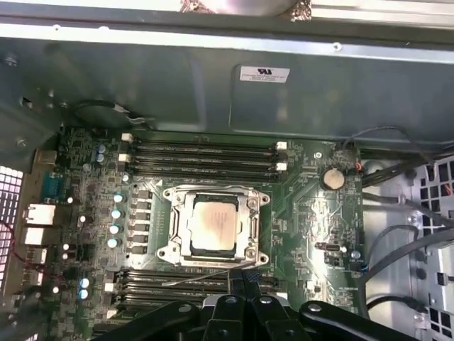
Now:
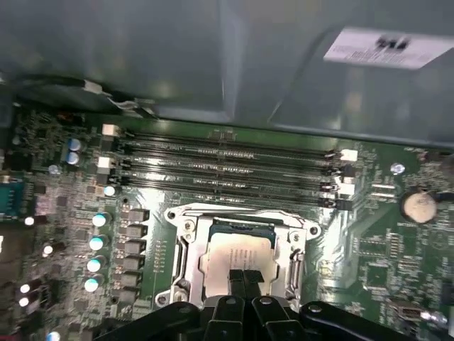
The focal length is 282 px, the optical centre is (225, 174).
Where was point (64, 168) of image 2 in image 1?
[93, 166]
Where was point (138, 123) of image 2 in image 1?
[144, 133]
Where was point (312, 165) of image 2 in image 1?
[261, 155]
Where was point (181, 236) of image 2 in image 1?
[174, 207]
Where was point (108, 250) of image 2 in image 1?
[123, 220]
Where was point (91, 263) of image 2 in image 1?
[112, 227]
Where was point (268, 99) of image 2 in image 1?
[223, 108]
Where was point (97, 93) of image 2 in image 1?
[121, 112]
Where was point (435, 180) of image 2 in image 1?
[343, 161]
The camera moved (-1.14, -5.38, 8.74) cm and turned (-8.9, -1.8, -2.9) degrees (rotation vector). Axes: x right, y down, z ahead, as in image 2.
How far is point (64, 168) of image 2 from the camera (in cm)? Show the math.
Match in image 1: (93, 166)
Lens distortion: small
Corrected for the turn = (93, 166) rotated by (8.9, 1.8, 2.9) degrees = (103, 116)
Disparity in y = 116 - 168 = -52 px
Pixels from centre = 116 - 174 = -58 px
Depth = (focal length * move down - pixels from centre * move ahead) / disparity = (282 * (-5.38) - (-58) * 8.74) / (-52) = (-1517.16 - (-506.92)) / (-52) = -1010.24 / (-52) = 19.4 cm
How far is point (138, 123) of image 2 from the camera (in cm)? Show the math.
Match in image 1: (144, 133)
Lens distortion: small
Corrected for the turn = (144, 133) rotated by (8.9, 1.8, 2.9) degrees = (154, 83)
Disparity in y = 83 - 123 = -40 px
Pixels from centre = 83 - 174 = -91 px
Depth = (focal length * move down - pixels from centre * move ahead) / disparity = (282 * (-5.38) - (-91) * 8.74) / (-40) = (-1517.16 - (-795.34)) / (-40) = -721.82 / (-40) = 18.0 cm
